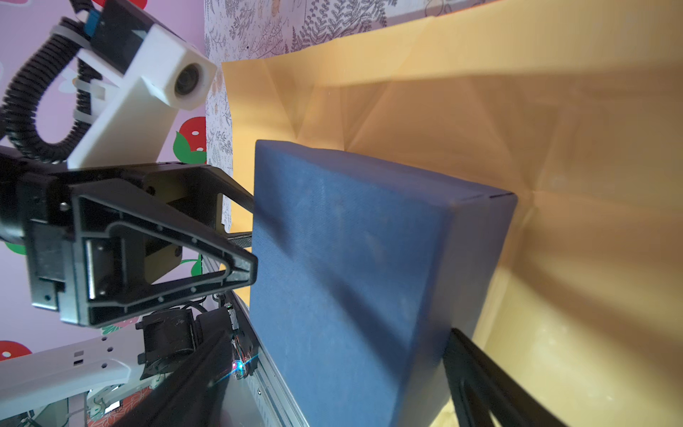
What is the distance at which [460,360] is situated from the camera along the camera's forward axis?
8.3cm

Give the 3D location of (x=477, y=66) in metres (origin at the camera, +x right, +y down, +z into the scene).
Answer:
(0.071, -0.068, 0.121)

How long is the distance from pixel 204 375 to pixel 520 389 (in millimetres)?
94

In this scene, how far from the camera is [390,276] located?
8.4 centimetres

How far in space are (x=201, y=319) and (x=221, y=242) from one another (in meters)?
0.37

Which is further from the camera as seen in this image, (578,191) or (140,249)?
(140,249)

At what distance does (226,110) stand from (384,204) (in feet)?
1.45

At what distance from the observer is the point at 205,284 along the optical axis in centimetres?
13.3

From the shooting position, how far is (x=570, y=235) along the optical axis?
0.329ft

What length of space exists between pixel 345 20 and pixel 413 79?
86 millimetres

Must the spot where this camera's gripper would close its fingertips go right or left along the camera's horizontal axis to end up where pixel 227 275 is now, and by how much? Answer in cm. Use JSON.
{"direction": "left", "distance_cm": 5.9}

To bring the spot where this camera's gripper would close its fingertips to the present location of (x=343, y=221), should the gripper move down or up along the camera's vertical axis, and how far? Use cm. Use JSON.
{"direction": "up", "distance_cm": 4.6}

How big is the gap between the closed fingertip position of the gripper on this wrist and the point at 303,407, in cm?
6.8

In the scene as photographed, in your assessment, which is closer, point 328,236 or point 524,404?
point 524,404

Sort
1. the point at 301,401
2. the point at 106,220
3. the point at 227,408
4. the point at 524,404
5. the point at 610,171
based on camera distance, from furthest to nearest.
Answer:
the point at 227,408 → the point at 301,401 → the point at 106,220 → the point at 610,171 → the point at 524,404

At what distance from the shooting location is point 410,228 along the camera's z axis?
0.08m

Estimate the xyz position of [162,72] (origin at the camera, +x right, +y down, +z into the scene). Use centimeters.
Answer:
(-8.8, -6.4, 12.0)

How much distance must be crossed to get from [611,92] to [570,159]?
0.02m

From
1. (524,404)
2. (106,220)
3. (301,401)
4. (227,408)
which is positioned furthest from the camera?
(227,408)

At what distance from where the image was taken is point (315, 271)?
0.382 feet

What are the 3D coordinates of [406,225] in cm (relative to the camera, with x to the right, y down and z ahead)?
(2.2, 0.5, 7.8)

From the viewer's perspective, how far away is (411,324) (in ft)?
0.26

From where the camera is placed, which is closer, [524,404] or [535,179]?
[524,404]

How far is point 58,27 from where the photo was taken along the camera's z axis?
0.13 meters

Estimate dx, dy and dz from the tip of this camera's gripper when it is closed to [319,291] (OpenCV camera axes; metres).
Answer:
(-0.009, -0.014, 0.020)

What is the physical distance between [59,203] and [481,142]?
0.677 ft

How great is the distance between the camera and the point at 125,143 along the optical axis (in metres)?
0.14
